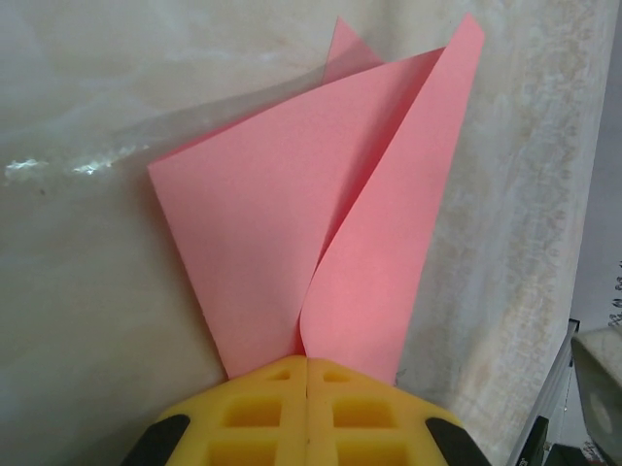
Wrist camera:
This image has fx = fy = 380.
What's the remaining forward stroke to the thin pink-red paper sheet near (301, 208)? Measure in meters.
That'd be 0.007 meters.
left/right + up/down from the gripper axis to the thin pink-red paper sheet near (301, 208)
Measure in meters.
Go 0.002 meters left and 0.041 meters up.
